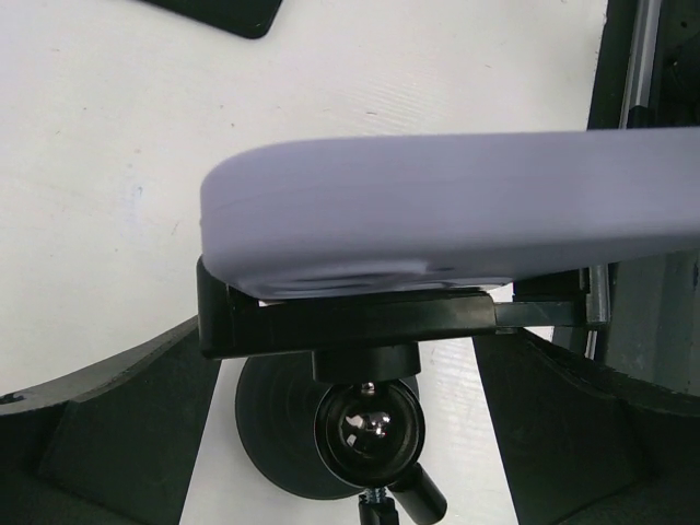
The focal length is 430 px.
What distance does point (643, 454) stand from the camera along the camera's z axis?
0.203ft

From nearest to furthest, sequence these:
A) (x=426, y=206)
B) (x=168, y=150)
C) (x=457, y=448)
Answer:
(x=426, y=206) < (x=457, y=448) < (x=168, y=150)

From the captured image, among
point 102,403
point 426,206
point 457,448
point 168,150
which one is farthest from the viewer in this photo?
point 168,150

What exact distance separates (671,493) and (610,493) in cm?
1.2

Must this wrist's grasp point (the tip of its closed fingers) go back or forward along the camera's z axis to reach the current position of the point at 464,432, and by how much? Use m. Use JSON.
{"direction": "forward", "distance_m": 0.127}

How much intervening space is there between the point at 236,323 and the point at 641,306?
0.32m

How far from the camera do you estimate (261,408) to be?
24.2 centimetres

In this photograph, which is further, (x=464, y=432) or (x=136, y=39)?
(x=136, y=39)

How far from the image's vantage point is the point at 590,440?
76 millimetres

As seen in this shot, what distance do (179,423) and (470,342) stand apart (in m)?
0.22

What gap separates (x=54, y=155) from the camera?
285mm

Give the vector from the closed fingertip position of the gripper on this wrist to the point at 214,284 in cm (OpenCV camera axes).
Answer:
(-2.7, -1.4, -6.1)

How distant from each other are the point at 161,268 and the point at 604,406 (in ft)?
0.87

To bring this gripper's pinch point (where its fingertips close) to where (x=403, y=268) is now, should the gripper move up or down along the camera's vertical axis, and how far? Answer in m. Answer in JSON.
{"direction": "up", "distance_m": 0.017}

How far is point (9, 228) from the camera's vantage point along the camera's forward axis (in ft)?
0.89

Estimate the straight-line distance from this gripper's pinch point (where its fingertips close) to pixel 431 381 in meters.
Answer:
0.15

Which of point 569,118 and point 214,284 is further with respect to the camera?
point 569,118

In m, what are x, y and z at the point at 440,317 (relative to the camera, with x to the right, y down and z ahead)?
(0.018, 0.010, 0.090)

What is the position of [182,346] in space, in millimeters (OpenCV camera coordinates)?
(-45, 20, 112)

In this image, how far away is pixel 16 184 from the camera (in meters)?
0.28

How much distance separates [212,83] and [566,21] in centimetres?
29.9

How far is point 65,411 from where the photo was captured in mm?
67

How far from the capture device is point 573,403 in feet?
0.27

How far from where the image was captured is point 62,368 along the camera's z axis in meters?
0.26

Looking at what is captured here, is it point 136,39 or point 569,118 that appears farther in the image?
point 569,118

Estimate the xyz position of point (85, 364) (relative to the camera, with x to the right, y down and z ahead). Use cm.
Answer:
(-16.2, 5.8, 25.9)

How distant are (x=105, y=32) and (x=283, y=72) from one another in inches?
5.19
